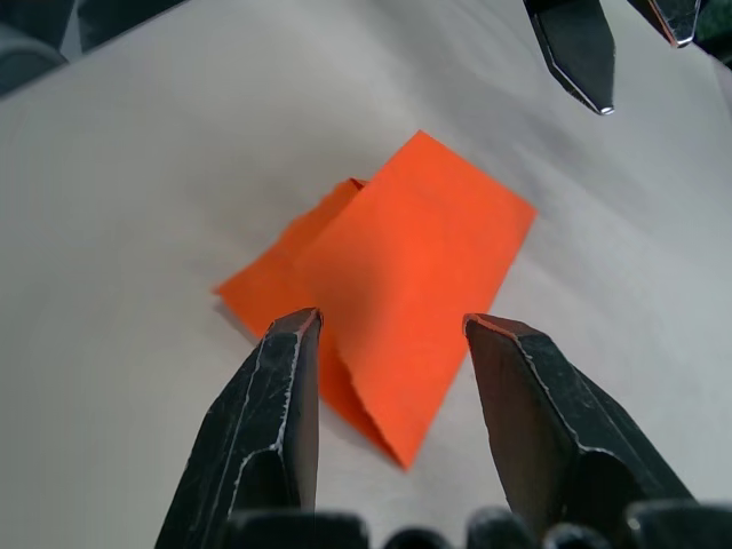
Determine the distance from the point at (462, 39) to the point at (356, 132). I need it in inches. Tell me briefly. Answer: Straight-line distance, the point at (462, 39) to the point at (356, 132): 4.9 in.
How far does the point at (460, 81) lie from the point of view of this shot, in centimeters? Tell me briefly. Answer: The depth of the point at (460, 81) is 24.0 cm.
